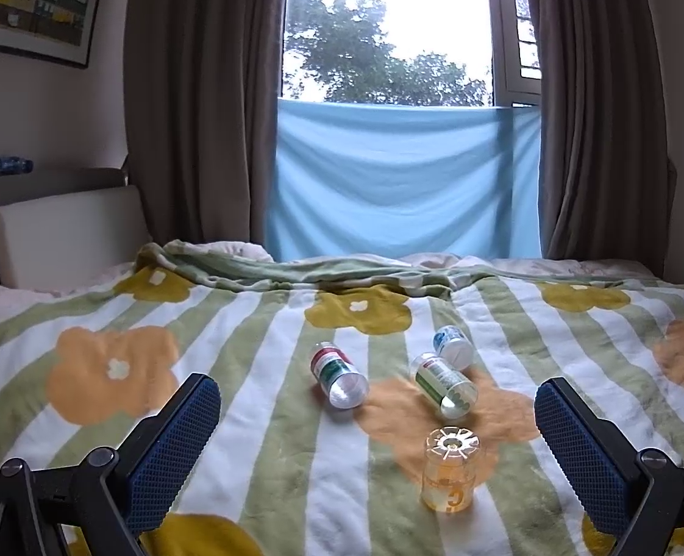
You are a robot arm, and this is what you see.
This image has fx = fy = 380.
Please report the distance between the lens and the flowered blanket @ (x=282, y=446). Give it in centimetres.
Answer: 44.6 cm
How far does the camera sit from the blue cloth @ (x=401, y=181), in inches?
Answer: 53.8 in
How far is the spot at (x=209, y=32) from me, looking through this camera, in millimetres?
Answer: 1048 mm
